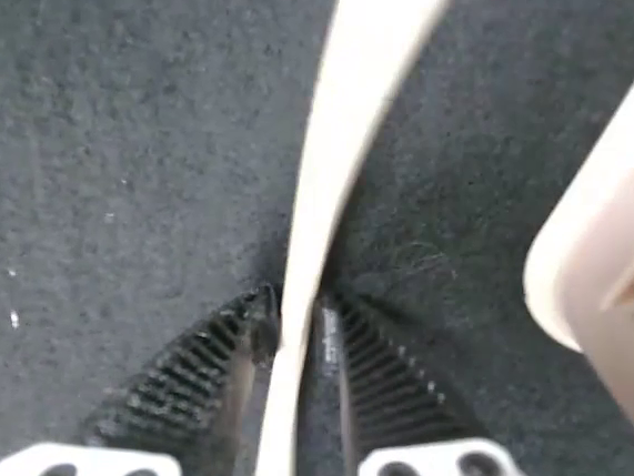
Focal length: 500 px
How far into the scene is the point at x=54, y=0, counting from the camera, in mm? 103 mm
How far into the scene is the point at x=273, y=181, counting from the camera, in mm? 115 mm
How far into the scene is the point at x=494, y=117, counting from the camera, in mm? 105 mm
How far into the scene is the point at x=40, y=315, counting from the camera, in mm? 130 mm
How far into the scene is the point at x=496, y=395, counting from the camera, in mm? 129 mm
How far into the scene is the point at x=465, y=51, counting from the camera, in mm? 101 mm
